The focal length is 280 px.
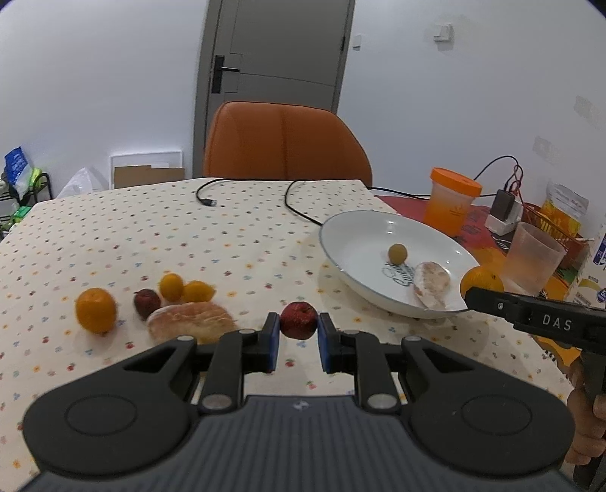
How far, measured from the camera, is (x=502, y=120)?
66.3cm

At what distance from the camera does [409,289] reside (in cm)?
29.6

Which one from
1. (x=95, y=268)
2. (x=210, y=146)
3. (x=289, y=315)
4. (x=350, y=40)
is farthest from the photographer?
(x=350, y=40)

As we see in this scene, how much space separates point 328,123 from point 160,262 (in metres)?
0.613

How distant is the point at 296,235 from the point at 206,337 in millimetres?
202

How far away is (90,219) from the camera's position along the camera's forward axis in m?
0.336

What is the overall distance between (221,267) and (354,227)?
0.175 m

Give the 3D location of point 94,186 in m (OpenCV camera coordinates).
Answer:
(-1.139, -0.365, 1.220)

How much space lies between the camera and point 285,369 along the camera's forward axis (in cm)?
19.5

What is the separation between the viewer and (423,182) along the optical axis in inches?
42.37

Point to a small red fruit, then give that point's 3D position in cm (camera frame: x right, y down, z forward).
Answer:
(299, 320), at (-0.1, 3.5, 14.2)

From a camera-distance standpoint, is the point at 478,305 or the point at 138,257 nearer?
the point at 478,305

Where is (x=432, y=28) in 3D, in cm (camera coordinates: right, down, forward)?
(55.7, -94.7, 80.5)

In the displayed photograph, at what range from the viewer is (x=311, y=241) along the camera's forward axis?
362 millimetres

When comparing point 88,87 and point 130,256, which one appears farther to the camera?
point 88,87

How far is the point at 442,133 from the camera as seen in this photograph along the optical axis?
0.932m

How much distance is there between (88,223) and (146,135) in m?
1.342

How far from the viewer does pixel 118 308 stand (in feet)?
0.700
